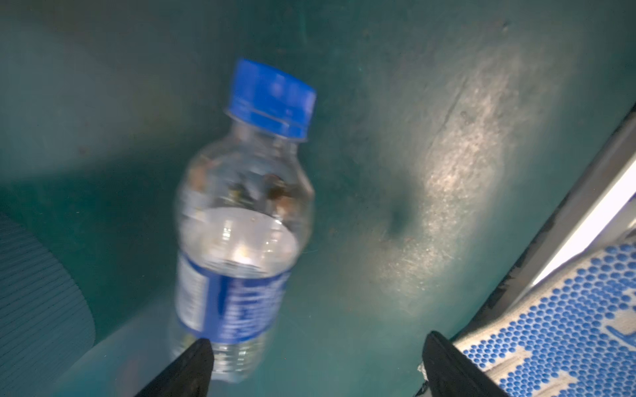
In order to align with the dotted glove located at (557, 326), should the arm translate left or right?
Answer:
right
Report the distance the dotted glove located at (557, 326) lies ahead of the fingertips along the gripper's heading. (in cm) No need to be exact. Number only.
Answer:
2
